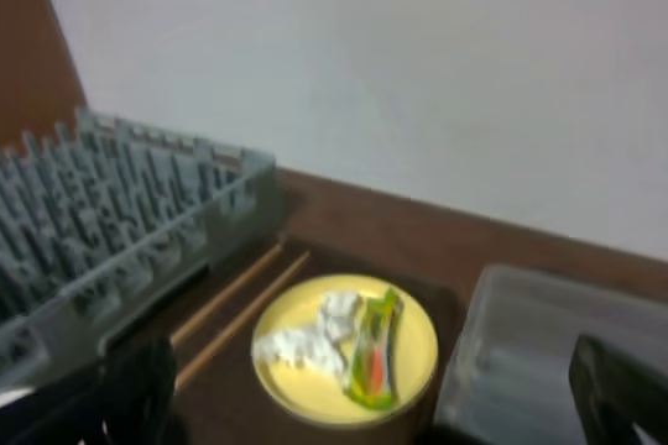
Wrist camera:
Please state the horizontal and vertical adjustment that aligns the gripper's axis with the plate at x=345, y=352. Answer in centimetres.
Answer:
left: 2.4 cm, down: 22.0 cm
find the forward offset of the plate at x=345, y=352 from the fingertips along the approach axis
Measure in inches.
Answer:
roughly 9.6 in
